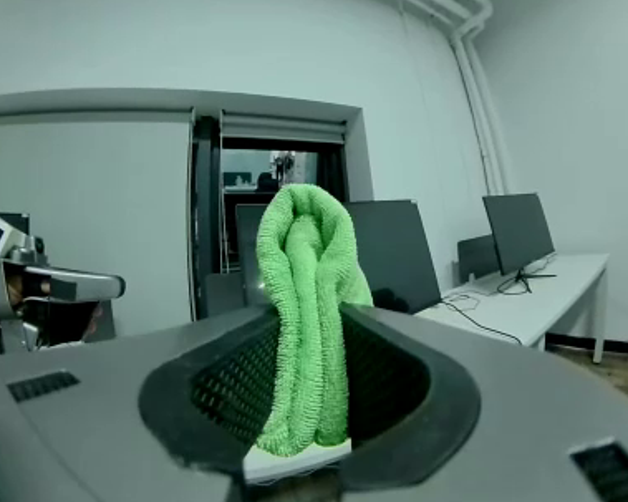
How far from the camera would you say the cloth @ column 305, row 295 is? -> Estimated at 4.2 in.
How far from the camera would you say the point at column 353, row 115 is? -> Estimated at 48.5 in.
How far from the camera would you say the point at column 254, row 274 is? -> Estimated at 22.8 in.
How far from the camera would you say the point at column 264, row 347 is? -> Estimated at 3.9 in.
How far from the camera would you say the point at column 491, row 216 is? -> Estimated at 39.2 in.
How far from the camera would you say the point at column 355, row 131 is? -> Estimated at 49.6 in.
